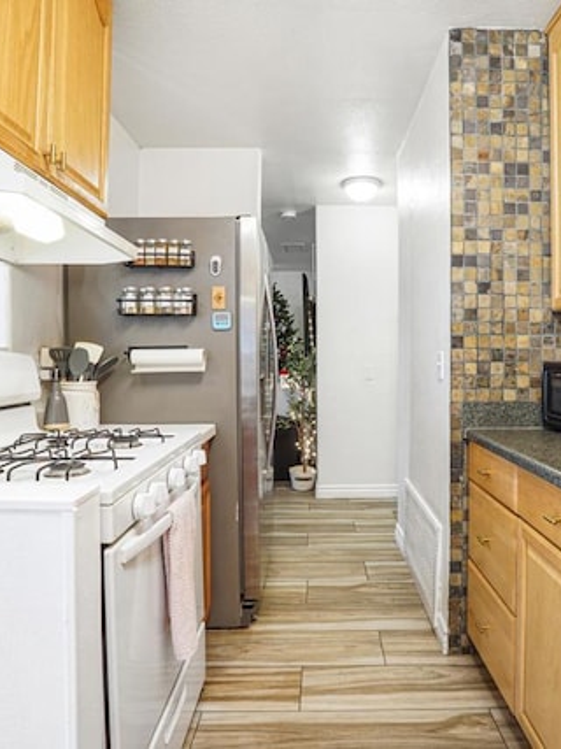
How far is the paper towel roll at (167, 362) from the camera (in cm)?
215.6
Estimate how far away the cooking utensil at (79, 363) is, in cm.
200.4
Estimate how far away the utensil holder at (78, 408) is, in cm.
197.0
